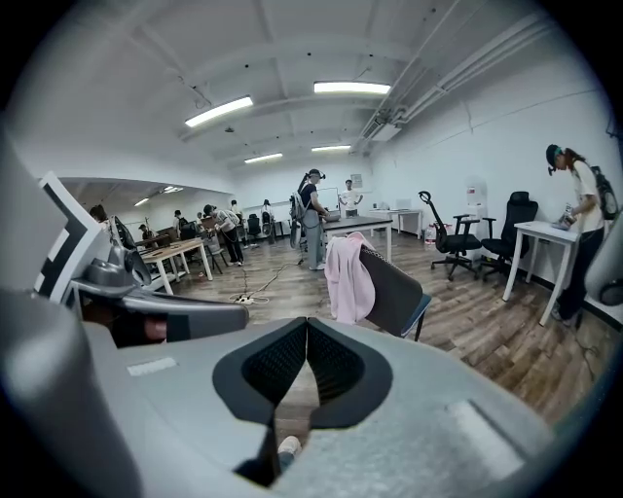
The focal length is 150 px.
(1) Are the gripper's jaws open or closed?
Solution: The gripper looks closed or nearly closed, with its black jaws meeting at the tips.
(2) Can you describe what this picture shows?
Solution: A fisheye view from a gripper shows a white-walled room with a wood-look floor, where several people stand at tables and a pink cloth hangs over the back of a chair.
(3) Straight-line distance, the garment @ (348,277) to point (406,161)? I need it in m. No need to be exact.
Solution: 4.2 meters
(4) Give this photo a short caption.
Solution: People working at tables in a bright workshop
(5) Checking: how far is point (397,171) from point (232,286)? I need it in m. No need to be exact.
Solution: 4.8 meters
(6) If I'm looking through this camera, how far away is point (232,286)? I need it in m. No need to be exact.
Solution: 2.0 meters
(7) Estimate how far from the lens the garment @ (348,277) is. I need it in m. No need to be exact.
Solution: 0.5 meters
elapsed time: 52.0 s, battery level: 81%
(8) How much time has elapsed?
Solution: The elapsed time is 52.0 s.
